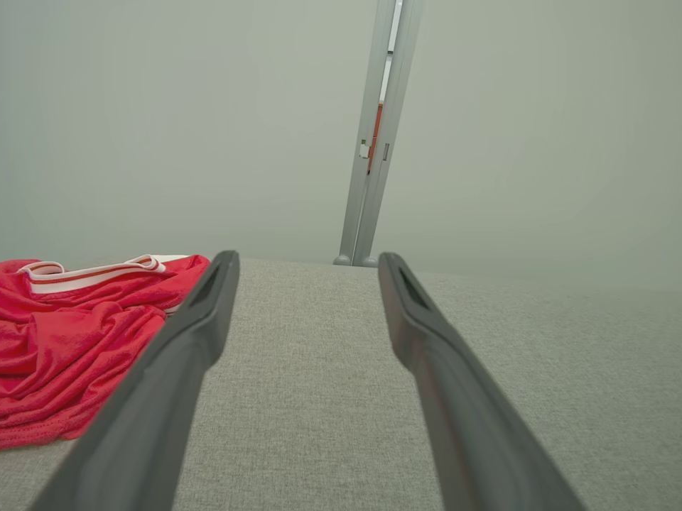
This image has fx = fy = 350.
Question: Compute the depth of the garment near (28, 355) in camera coordinates. In centimeters, please. Round it. Tell me briefly.
Answer: Looks like 22 cm.

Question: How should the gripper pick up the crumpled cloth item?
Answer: Pinch a raised fold of the fabric gently and lift it slowly so it doesn't slip or snag.

Question: What is the distance between the surface at (348, 252) and the garment near (28, 355), measured point to point in centimeters? Round it. Tell me briefly.
Answer: They're about 65 cm apart.

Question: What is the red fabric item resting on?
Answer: The red fabric item is lying on a grey textured surface.

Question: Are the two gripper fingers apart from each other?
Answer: Yes, they are apart.

